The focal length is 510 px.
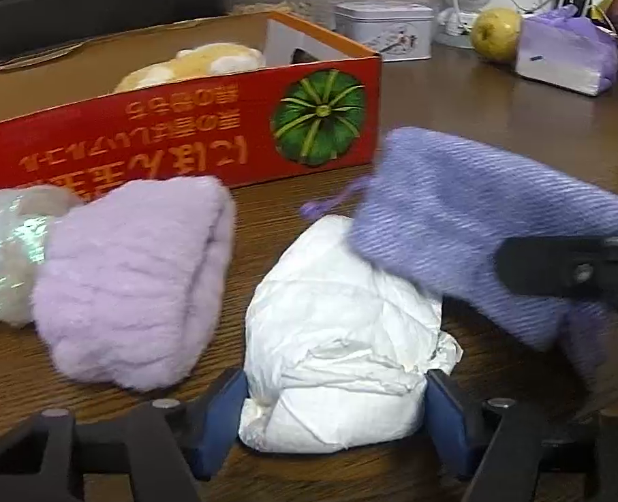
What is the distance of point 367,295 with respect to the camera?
0.557 feet

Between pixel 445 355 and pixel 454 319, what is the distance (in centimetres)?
3.5

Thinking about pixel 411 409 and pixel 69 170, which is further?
pixel 69 170

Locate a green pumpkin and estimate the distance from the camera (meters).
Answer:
(319, 117), 0.286 meters

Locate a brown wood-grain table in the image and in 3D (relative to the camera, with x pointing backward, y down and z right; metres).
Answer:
[576,131], at (-0.375, -0.101, 0.222)

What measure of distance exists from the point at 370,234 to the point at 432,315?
37 millimetres

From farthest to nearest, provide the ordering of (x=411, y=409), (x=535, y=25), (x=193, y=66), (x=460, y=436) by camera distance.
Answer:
(x=535, y=25), (x=193, y=66), (x=411, y=409), (x=460, y=436)

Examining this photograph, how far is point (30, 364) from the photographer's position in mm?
181

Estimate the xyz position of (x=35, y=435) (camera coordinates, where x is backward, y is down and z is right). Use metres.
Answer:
(-0.085, 0.036, -0.054)

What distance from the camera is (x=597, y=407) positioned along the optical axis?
155 millimetres

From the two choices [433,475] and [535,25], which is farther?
[535,25]

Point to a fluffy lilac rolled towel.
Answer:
[133, 287]

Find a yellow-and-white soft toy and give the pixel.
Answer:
(195, 66)

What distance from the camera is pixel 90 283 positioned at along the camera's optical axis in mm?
147

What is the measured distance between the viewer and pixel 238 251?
0.243 metres

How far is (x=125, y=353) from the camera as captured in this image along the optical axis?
0.145m

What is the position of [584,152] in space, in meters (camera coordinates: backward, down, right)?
(-0.342, -0.076, 0.209)

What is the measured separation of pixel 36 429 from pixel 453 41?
688mm

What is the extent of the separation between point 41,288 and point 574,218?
6.69 inches

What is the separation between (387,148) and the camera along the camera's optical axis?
189 millimetres

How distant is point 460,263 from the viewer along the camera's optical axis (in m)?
0.175
